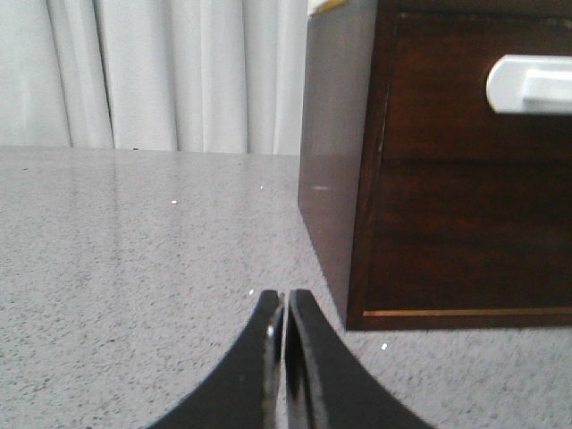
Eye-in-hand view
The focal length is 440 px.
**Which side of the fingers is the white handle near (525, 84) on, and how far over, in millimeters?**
136 right

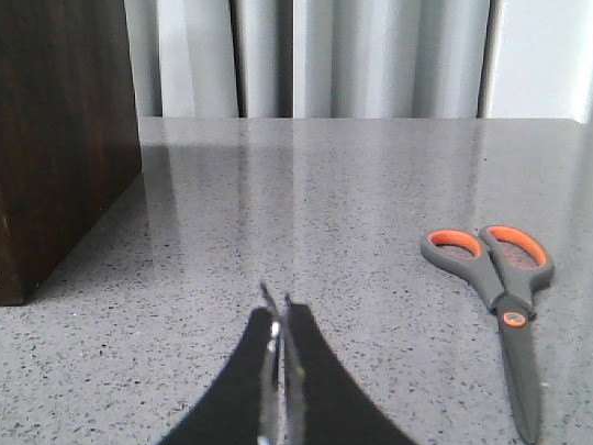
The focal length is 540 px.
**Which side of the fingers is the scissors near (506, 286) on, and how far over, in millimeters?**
131 right

